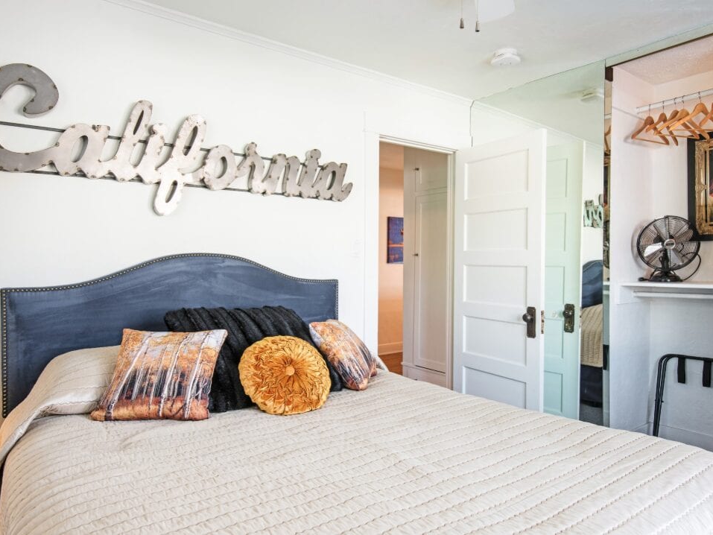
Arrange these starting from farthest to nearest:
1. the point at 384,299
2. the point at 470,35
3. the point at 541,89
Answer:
the point at 384,299 → the point at 541,89 → the point at 470,35

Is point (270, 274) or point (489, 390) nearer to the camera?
point (270, 274)

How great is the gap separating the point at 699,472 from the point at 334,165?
2.33 meters

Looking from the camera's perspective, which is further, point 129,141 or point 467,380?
point 467,380

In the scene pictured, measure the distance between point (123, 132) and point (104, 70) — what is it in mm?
285

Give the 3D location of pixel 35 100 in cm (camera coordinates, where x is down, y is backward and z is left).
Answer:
(-72, -207, 138)

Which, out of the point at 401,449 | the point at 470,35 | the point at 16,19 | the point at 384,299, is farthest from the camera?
the point at 384,299

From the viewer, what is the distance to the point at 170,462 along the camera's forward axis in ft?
4.44

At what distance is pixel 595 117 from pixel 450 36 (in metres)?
1.04

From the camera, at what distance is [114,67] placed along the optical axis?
226 cm

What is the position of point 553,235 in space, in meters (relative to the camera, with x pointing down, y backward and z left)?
(-0.21, -3.03, -1.29)

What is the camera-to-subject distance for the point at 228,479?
48.7 inches

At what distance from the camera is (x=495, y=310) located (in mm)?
3131

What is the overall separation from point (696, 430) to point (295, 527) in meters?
2.90

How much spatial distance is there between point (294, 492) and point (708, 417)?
2803mm

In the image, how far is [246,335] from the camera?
6.92 feet

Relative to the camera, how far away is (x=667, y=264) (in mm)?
2797

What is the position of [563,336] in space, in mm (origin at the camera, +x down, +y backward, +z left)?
(443, -2975, -1332)

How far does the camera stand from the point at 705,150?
272cm

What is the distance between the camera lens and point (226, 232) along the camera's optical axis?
2.59m

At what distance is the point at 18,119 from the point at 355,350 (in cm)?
178

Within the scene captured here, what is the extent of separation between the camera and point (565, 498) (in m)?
1.12
